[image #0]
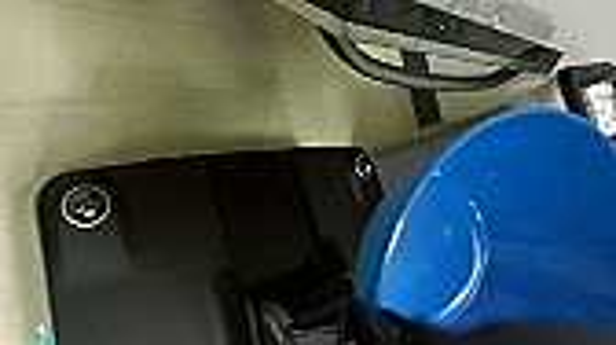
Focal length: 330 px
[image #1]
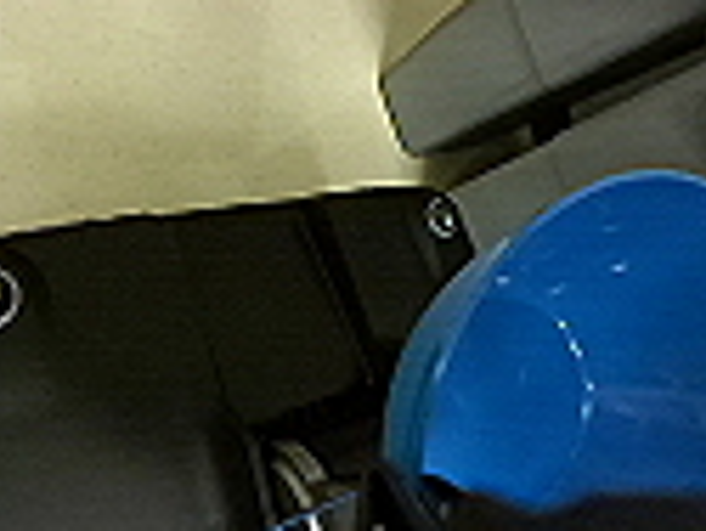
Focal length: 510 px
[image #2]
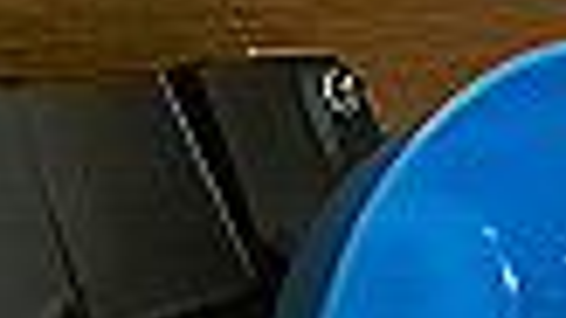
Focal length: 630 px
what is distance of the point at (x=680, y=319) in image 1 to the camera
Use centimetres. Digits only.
19.7
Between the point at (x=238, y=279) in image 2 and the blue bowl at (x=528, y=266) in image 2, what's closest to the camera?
blue bowl at (x=528, y=266) in image 2
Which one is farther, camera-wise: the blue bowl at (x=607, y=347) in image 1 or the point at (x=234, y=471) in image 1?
point at (x=234, y=471) in image 1
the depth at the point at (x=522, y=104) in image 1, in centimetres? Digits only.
88.7
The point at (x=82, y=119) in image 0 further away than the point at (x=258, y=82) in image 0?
no
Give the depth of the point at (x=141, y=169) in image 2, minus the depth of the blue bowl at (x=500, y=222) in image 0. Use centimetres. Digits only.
38.1
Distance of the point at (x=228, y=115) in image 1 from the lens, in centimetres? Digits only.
88.9
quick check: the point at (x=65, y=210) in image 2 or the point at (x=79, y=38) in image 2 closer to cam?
point at (x=65, y=210) in image 2
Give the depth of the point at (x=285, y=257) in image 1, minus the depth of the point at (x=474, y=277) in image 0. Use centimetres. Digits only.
40.4
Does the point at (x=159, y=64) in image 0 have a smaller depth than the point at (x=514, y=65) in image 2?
no
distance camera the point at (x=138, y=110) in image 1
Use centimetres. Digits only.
80.5
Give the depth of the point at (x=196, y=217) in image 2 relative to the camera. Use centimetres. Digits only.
59.3
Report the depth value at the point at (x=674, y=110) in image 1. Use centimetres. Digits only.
73.2
